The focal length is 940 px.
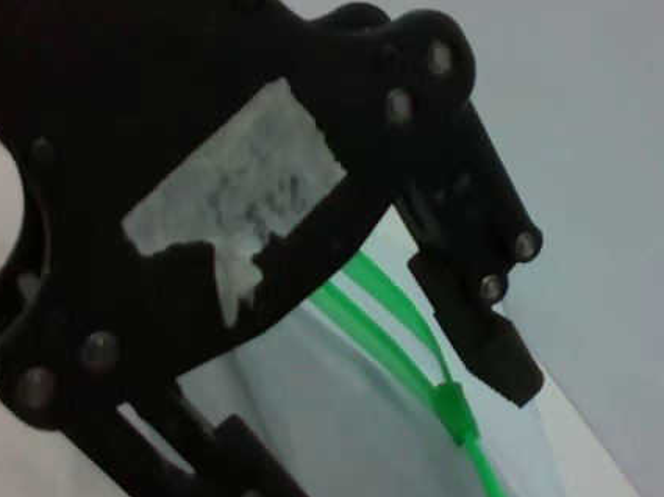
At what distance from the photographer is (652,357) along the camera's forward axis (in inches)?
16.32

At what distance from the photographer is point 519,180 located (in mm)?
454

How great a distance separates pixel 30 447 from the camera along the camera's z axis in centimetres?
28.0

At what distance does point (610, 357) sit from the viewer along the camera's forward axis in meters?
0.430

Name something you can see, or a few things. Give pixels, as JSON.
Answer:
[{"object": "slider", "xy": [453, 413]}]

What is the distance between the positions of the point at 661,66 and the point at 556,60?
0.052m

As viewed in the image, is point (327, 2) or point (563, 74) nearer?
point (563, 74)

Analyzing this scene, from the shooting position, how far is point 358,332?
39.0 centimetres

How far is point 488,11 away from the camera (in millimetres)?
457

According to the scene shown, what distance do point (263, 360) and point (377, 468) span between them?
0.190ft

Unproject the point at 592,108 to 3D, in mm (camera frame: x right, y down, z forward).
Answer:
(116, -63, 421)

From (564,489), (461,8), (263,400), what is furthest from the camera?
(461,8)

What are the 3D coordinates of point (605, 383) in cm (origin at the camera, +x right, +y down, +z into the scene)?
(12.6, 6.2, 43.4)

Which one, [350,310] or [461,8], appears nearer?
[350,310]

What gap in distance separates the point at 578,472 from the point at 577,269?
0.091 meters

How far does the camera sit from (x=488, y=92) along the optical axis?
1.514 ft

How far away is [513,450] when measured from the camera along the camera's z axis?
40.2cm

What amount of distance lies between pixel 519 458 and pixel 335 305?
0.103 metres
